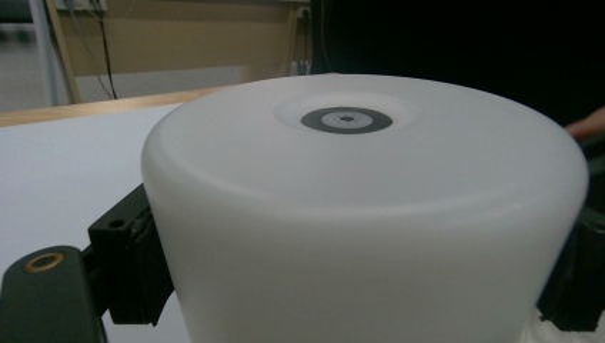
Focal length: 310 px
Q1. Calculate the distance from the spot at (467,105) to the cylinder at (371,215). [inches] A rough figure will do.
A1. 2

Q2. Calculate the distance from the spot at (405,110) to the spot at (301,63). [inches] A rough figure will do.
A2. 81

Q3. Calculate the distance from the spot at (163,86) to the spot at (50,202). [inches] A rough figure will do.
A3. 60

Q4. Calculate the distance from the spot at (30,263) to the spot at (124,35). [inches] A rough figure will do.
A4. 64

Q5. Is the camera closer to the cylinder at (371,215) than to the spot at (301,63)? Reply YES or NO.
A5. YES

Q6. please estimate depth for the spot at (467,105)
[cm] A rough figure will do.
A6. 8

